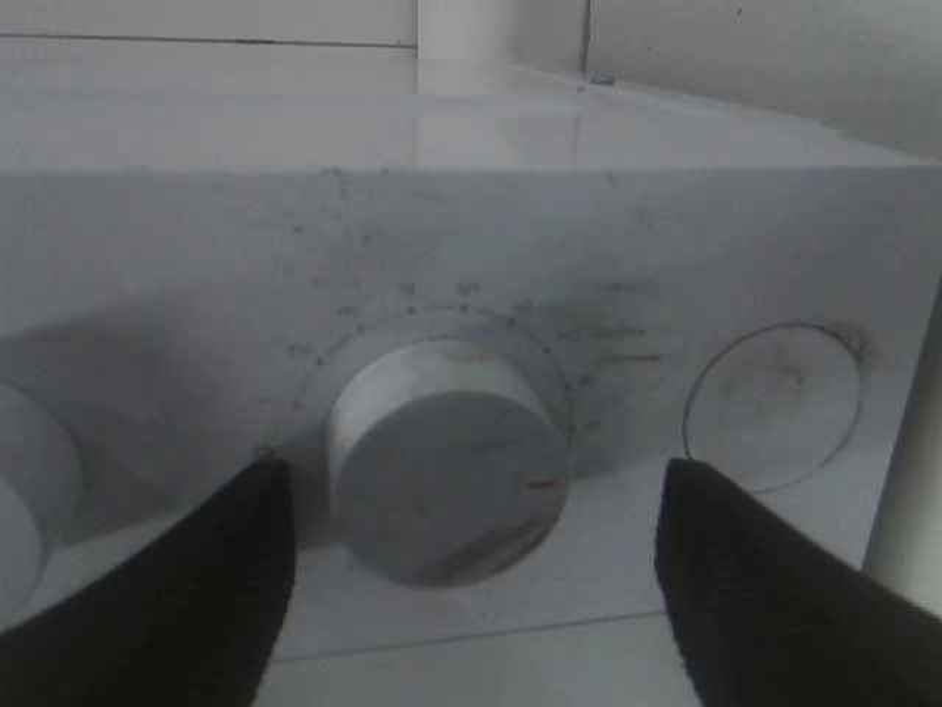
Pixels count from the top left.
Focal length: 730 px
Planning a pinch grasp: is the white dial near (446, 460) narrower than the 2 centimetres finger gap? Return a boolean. False
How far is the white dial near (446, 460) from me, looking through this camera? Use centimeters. 10.9
